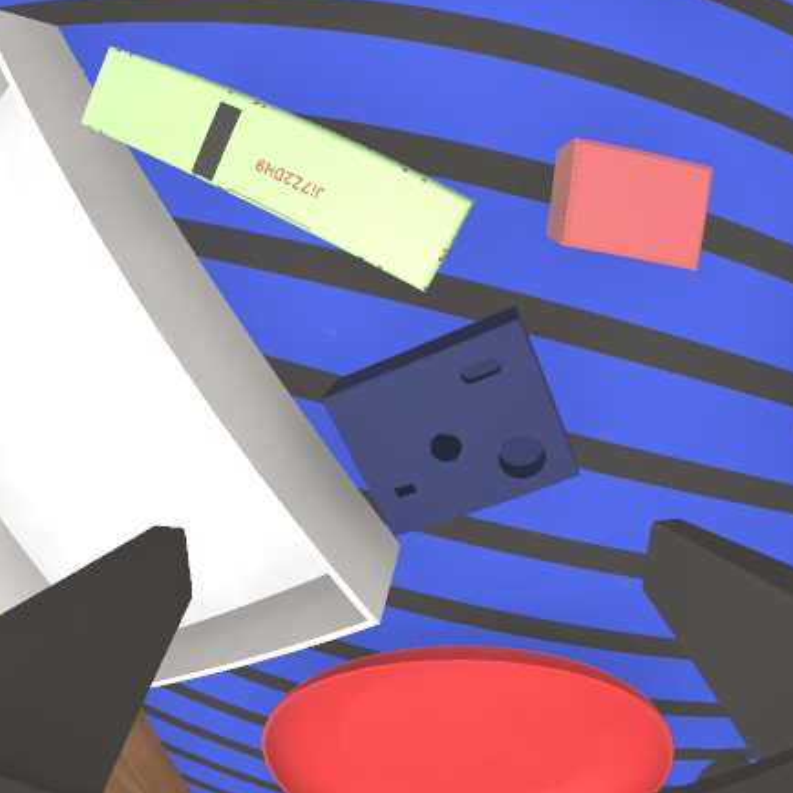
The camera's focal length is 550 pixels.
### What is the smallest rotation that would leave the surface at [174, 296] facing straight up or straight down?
Approximately 90 deg

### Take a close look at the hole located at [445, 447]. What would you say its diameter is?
Approximately 12 mm

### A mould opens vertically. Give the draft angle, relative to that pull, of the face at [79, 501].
Approximately 90 deg

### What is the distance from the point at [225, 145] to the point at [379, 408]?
Approximately 106 mm

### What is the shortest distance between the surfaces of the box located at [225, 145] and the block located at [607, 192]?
Approximately 27 mm

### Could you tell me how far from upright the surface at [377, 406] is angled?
Approximately 90 deg

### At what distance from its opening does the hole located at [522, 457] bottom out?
Approximately 10 mm

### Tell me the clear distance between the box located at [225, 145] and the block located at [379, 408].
Approximately 26 mm

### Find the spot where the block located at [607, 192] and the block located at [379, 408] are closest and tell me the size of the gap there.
Approximately 28 mm

